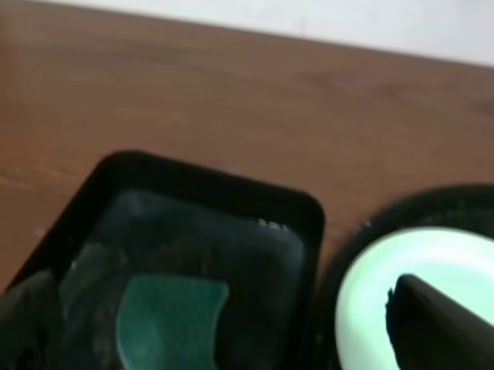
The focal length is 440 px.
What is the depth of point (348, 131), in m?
0.464
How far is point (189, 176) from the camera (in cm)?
36.6
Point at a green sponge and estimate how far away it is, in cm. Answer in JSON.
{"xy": [170, 309], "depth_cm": 27.6}
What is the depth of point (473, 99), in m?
0.515
